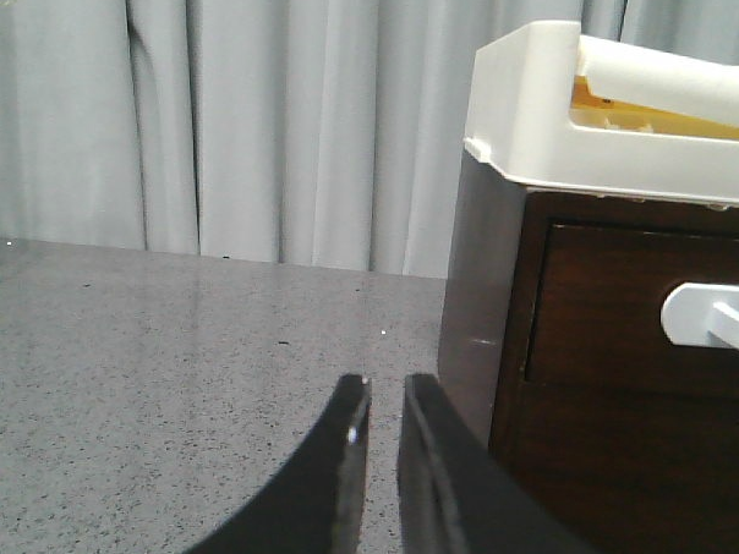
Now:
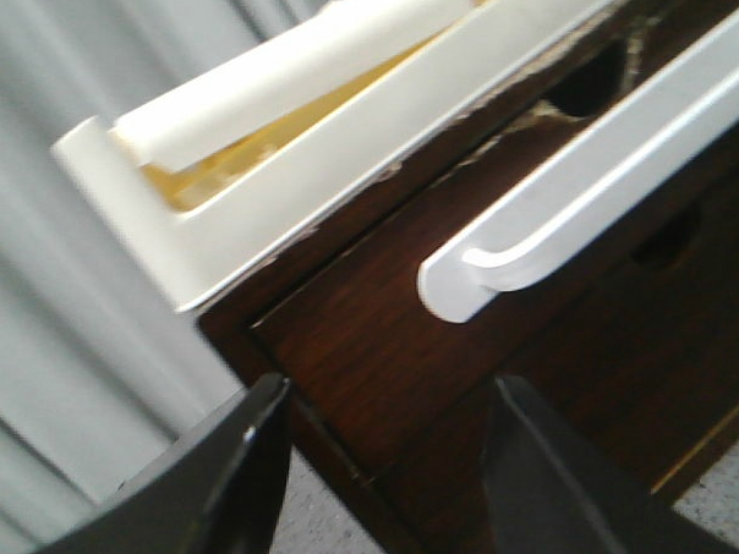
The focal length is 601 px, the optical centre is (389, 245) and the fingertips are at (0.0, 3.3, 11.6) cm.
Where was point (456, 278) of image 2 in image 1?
[698, 311]
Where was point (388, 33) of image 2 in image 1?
out of view
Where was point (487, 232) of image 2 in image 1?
out of view
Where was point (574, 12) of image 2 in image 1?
out of view
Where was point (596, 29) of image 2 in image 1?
out of view
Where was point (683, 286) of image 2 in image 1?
out of view
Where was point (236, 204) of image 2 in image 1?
[608, 144]
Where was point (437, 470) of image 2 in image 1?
[562, 414]
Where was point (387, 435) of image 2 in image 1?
[558, 365]
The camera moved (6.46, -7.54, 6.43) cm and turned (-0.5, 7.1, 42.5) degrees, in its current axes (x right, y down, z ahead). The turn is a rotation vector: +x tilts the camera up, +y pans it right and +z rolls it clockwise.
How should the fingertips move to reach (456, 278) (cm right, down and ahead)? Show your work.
Match in image 1: (698, 311)
Lens distortion: small
Without the rotation = (698, 311) rotated by (0.5, -7.1, -42.5) degrees = (579, 114)
Parallax in y = 114 - 278 = -164 px
Pixels from centre = 114 - 245 = -131 px
Depth = (focal length × move down - pixels from centre × move ahead) / parallax = (601 × (-7.54) - (-131) × 6.43) / (-164) = (-4531.54 - (-842.33)) / (-164) = -3689.21 / (-164) = 22.5 cm
Right of the camera = (x - centre x) × depth / focal length = (456 - 389) × 22.5 / 601 = 2.5 cm
Down from the camera = (y - centre y) × depth / focal length = (278 - 245) × 22.5 / 601 = 1.2 cm
From the fingertips = (right, down, depth) - fingertips = (2.5, 1.2, 22.5) - (0.0, 3.3, 11.6) = (2.5, -2.1, 10.9) cm
Between the fingers? no
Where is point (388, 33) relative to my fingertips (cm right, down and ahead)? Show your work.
Match in image 1: out of view, so can't triangulate
Depth by eye ≈ 22.2 cm
Right of the camera = (x - centre x) × depth / focal length = (388 - 389) × 22.2 / 601 = 0.0 cm
Down from the camera = (y - centre y) × depth / focal length = (33 - 245) × 22.2 / 601 = -7.8 cm
From the fingertips = (right, down, depth) - fingertips = (0.0, -7.8, 22.2) - (0.0, 3.3, 11.6) = (0.0, -11.1, 10.6) cm
Between the fingers? no
